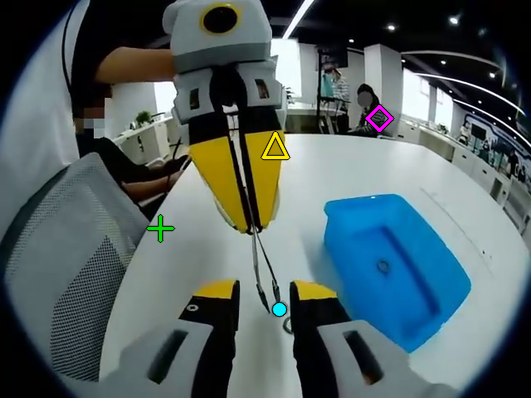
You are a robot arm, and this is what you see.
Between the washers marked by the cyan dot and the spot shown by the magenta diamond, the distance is 211.5 cm.
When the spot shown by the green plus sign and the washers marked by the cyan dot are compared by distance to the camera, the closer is the washers marked by the cyan dot.
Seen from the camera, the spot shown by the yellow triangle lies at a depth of 8.3 cm.
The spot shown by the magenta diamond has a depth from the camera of 149.9 cm.
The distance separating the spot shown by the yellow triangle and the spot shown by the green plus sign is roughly 23.0 cm.
